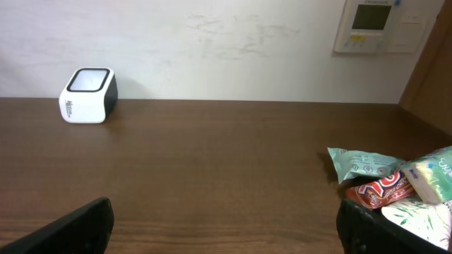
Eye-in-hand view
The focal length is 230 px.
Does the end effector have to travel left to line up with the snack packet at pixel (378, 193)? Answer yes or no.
no

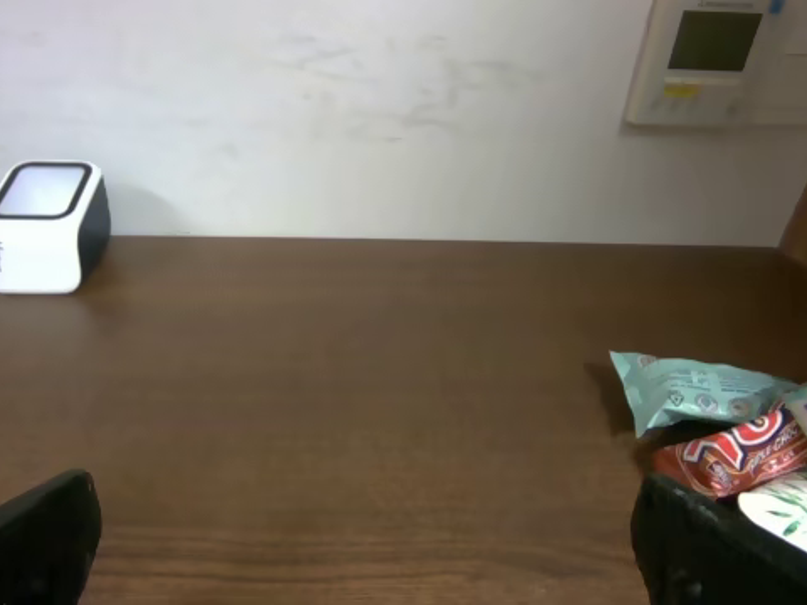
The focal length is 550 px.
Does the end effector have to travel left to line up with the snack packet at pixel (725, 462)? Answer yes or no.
no

